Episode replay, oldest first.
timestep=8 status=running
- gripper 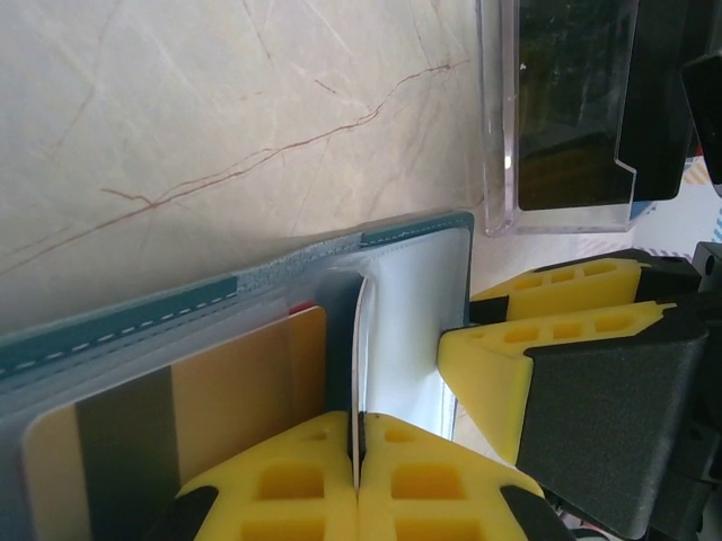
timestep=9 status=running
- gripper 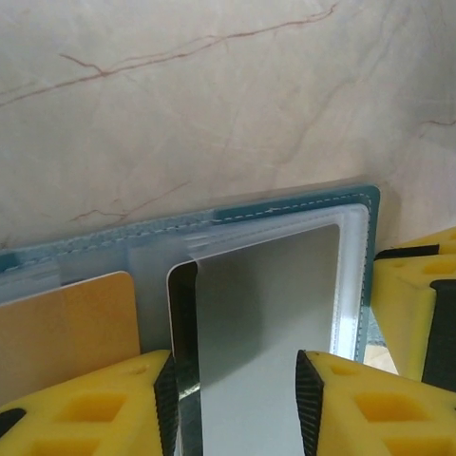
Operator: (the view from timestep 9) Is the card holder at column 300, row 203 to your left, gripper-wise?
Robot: Nope.
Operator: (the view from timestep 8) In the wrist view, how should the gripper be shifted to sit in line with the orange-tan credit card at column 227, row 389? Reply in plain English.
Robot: You point straight at the orange-tan credit card at column 227, row 389 after moving 25 millimeters left and 15 millimeters up.
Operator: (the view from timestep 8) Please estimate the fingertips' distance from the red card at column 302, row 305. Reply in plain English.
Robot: The separation between the fingertips and the red card at column 302, row 305 measures 31 millimeters.
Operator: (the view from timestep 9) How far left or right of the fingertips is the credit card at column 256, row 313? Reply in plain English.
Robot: Measured sideways from the fingers, the position of the credit card at column 256, row 313 is 5 millimeters right.
